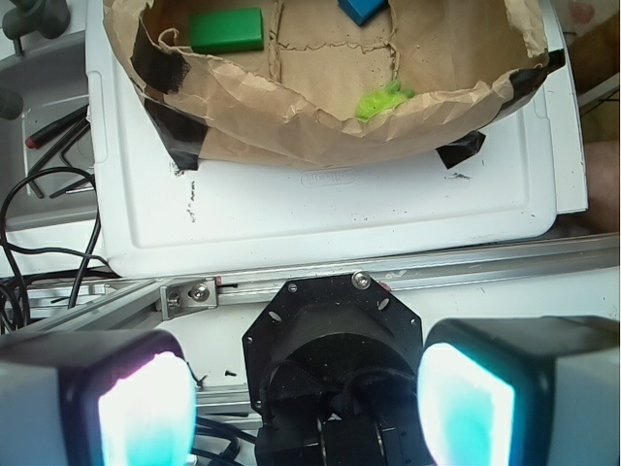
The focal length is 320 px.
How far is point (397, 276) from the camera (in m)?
0.276
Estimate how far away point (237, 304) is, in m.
0.294
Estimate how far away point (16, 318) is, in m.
0.268
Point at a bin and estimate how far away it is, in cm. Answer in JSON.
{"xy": [321, 126], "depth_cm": 14.6}
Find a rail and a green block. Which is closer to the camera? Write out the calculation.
Rail: at (389, 271), depth ≈ 27.6 cm
Green block: at (227, 30), depth ≈ 24.9 cm
Compare the depths: 24.9 < 27.6
Closer to the camera: green block
